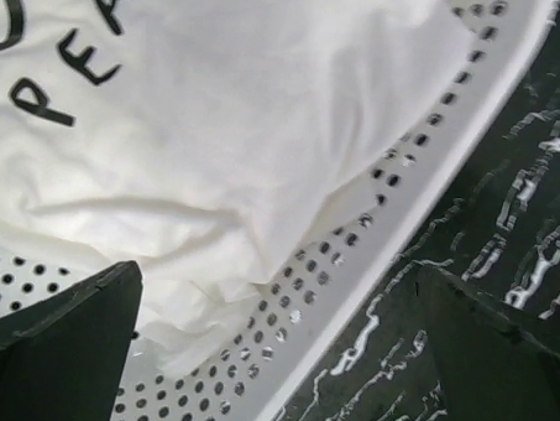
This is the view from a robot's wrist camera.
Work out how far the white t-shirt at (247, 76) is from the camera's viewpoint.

~241 millimetres

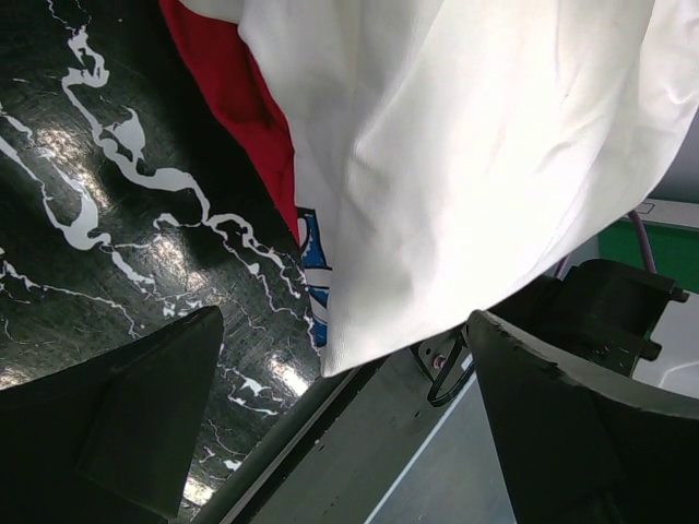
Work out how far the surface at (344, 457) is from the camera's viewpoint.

~347 millimetres

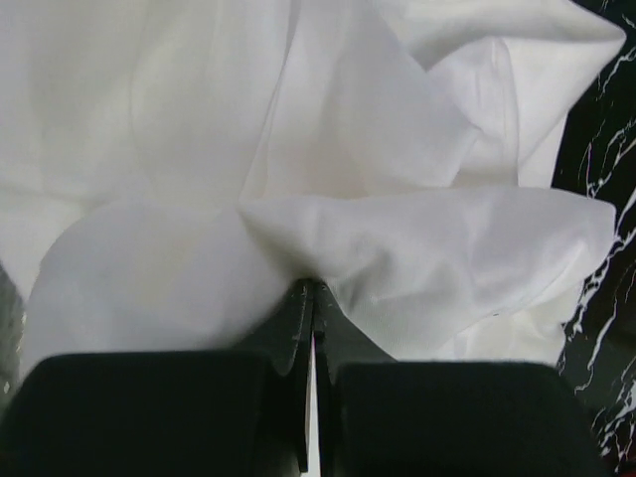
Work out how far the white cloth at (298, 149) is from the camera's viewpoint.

~156 millimetres

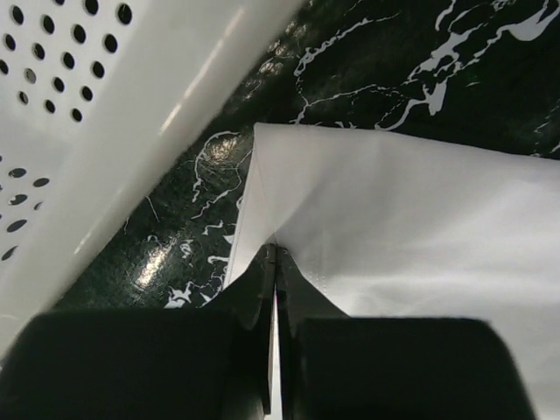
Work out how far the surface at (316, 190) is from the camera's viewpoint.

~130 millimetres

